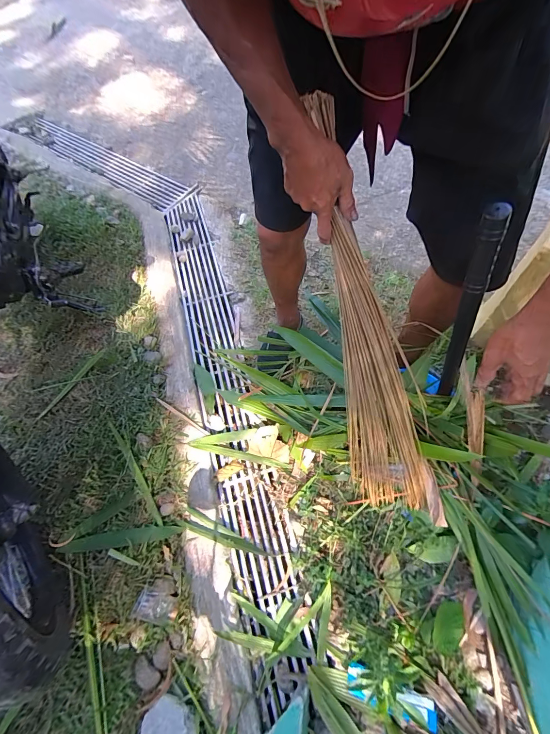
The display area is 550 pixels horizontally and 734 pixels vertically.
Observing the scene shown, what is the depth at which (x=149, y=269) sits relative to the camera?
4.174ft

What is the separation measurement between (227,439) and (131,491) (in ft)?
0.923

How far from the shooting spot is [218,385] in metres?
1.062

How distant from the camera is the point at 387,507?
0.788 m

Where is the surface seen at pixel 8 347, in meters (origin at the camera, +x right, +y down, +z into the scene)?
(-0.886, -0.065, 1.124)

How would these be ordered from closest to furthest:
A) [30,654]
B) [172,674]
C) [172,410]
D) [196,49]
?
1. [30,654]
2. [172,674]
3. [172,410]
4. [196,49]

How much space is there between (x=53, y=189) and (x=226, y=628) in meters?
1.869

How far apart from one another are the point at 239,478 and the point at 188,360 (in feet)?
1.333

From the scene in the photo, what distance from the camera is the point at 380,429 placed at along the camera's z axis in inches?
28.43

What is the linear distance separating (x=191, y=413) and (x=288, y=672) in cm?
63.7

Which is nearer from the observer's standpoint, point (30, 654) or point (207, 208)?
point (30, 654)

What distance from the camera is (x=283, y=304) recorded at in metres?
0.955

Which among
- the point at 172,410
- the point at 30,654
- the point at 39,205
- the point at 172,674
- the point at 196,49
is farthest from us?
the point at 196,49

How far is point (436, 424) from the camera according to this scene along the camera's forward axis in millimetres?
756

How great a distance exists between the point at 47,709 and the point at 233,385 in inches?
31.54

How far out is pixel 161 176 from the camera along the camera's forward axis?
160.5 centimetres

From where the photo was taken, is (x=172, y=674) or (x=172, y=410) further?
(x=172, y=410)

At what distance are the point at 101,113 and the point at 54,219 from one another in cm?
90.0

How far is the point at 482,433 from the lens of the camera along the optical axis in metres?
0.661

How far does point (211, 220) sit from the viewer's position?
1.440 metres

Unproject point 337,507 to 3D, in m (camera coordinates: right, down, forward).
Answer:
(0.153, 0.345, 0.831)

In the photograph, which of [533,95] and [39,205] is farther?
[39,205]

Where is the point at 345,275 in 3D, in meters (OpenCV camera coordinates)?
(0.118, -0.154, 0.572)
